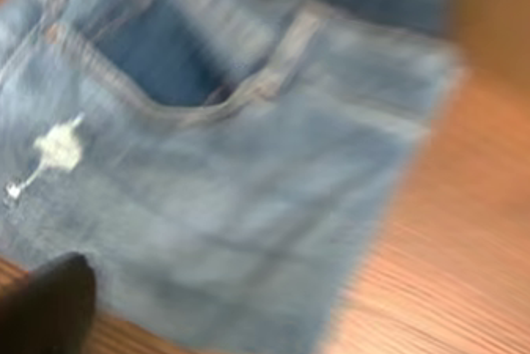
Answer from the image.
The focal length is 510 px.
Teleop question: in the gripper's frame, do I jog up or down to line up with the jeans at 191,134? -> Down
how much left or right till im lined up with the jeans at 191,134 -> Left 6.5 cm
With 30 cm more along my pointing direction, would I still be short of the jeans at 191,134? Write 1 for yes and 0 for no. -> 0
